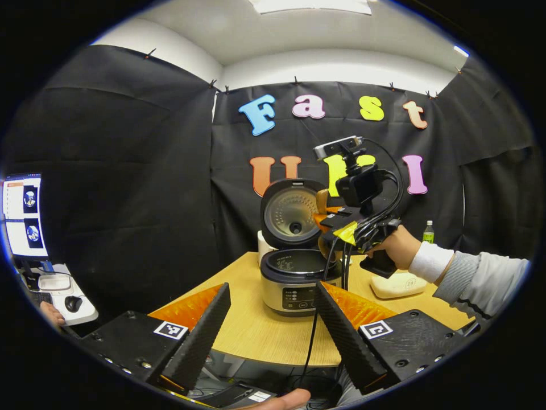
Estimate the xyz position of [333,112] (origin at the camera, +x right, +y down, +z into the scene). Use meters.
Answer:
(0.423, -0.744, 1.077)

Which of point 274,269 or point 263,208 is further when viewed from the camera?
point 263,208

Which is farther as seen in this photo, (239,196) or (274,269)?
(239,196)

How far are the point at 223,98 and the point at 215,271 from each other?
1.483m

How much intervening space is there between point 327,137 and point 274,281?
3.524 feet

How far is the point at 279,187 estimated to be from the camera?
0.505 m

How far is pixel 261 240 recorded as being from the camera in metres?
0.754

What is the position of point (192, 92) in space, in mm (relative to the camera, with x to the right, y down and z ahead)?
(-572, -894, 946)

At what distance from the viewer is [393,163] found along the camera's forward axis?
39.75 inches

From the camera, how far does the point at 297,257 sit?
0.548 metres

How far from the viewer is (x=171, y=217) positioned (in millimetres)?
899

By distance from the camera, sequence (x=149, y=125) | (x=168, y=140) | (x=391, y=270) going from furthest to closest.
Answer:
1. (x=168, y=140)
2. (x=149, y=125)
3. (x=391, y=270)

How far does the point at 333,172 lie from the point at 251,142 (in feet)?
1.942

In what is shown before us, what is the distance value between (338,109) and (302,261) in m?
1.176

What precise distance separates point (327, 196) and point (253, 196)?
872 mm

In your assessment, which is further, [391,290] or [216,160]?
[216,160]

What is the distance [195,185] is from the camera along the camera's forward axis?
3.410ft

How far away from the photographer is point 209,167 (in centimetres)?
112.9

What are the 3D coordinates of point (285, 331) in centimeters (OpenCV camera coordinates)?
(2.7, 33.5, 32.7)

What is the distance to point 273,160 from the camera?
1.144m

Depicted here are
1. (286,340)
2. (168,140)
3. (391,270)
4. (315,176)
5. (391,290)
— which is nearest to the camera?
(391,270)

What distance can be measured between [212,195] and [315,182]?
32.56 inches

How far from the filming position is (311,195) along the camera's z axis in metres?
0.518
